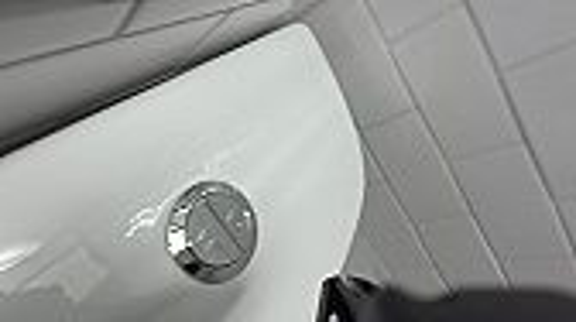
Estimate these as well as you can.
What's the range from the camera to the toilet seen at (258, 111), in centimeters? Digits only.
24.6
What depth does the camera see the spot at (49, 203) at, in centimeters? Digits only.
13.6
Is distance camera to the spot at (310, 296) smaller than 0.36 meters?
Yep.
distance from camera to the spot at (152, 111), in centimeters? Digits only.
18.2
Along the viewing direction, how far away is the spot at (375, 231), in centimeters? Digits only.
47.4
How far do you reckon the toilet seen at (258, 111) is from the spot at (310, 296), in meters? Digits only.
0.147
